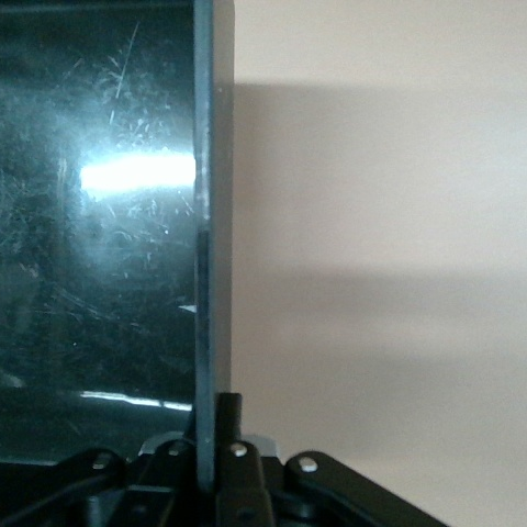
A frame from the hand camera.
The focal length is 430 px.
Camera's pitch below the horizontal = 84 deg
